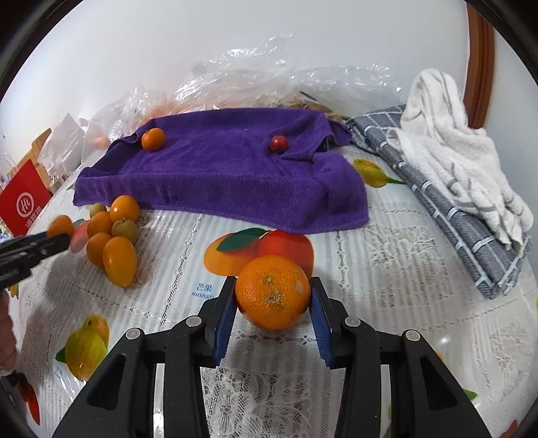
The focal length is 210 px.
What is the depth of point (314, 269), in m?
0.144
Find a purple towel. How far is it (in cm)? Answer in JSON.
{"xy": [215, 164], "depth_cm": 23.4}
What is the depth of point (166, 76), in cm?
34.9
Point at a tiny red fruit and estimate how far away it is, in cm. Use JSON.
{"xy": [279, 143], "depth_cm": 23.4}
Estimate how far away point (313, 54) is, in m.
0.274
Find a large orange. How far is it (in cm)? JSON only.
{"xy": [271, 286], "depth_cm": 9.7}
